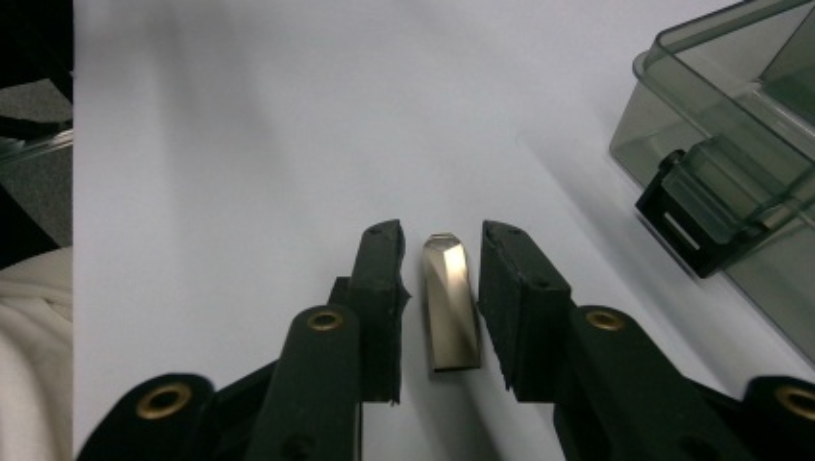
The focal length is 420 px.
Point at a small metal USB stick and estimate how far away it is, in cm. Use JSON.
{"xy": [450, 302], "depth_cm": 11.0}
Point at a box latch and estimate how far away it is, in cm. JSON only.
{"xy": [687, 216], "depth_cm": 10.4}
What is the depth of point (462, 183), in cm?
13.6
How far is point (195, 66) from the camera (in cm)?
18.1
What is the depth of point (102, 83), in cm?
18.0
